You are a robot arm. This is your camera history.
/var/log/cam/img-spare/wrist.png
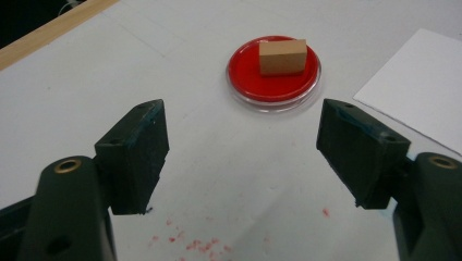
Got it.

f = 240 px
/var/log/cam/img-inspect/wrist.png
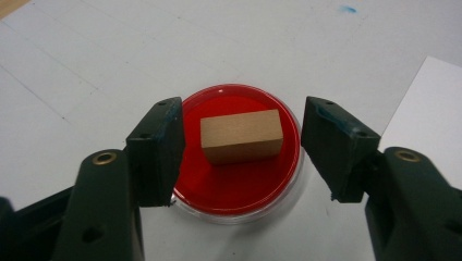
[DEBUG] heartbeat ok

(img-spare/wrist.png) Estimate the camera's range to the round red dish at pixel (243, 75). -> about 20.2 cm
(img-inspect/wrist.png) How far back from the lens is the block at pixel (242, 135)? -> about 10.2 cm
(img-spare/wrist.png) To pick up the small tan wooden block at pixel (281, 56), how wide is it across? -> about 3.5 cm
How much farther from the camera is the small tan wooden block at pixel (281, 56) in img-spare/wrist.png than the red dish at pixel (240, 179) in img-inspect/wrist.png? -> 6.2 cm
